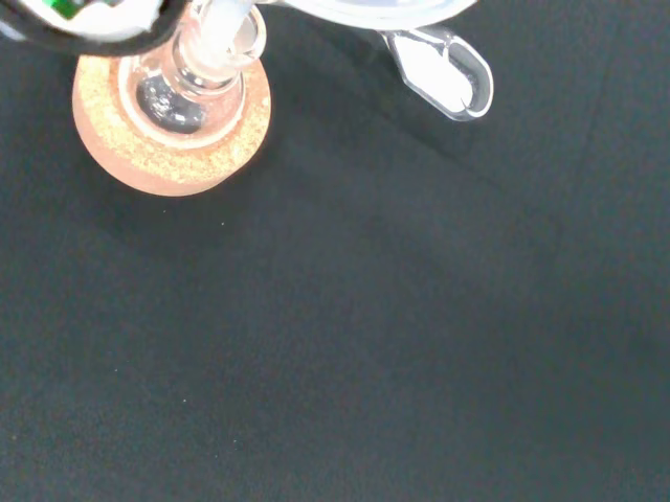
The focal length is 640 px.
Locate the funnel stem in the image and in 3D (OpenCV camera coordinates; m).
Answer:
(225, 25), at (-0.037, -0.075, 0.212)

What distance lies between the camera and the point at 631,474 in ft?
1.308

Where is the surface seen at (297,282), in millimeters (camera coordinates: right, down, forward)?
(-20, 15, 312)

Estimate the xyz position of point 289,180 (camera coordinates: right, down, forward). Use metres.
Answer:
(-0.024, -0.036, 0.316)

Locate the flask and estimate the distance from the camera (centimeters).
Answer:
(172, 97), 26.0 centimeters

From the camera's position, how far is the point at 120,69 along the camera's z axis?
0.842ft

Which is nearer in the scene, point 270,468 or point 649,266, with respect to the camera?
point 270,468

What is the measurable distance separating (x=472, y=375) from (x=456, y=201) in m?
0.098

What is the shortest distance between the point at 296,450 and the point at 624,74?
32.8 cm

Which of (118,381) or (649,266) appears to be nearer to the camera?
(118,381)

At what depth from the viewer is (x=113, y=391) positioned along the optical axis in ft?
0.884

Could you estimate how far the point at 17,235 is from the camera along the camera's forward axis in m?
0.259

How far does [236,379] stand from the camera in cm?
29.3

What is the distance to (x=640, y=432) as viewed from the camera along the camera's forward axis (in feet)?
1.332

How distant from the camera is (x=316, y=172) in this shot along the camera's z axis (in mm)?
323

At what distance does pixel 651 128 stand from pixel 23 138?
38.8 centimetres

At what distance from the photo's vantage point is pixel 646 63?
1.463 ft

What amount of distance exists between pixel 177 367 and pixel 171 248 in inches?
2.08
